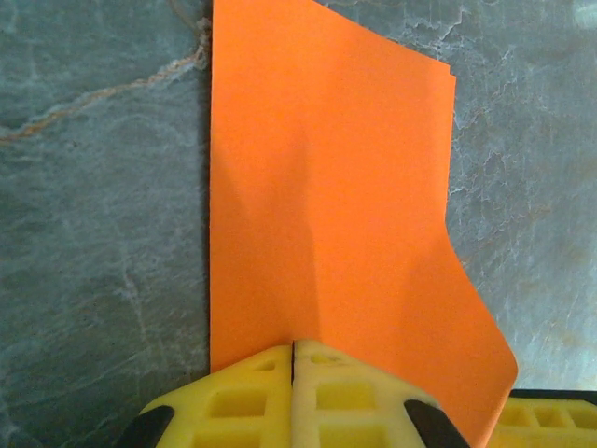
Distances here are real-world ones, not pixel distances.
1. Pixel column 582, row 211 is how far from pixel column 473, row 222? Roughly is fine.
About 19 cm
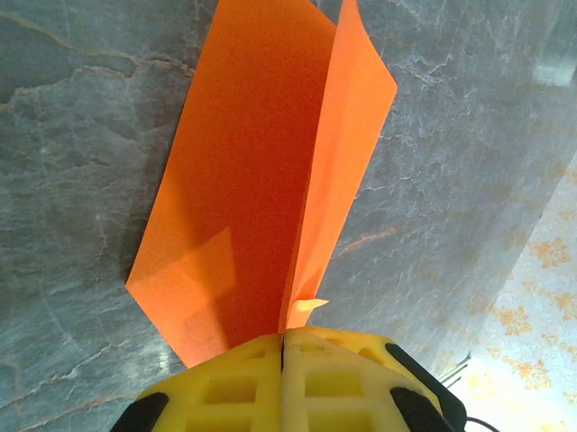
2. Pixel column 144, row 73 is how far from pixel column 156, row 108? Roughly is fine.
About 1 cm
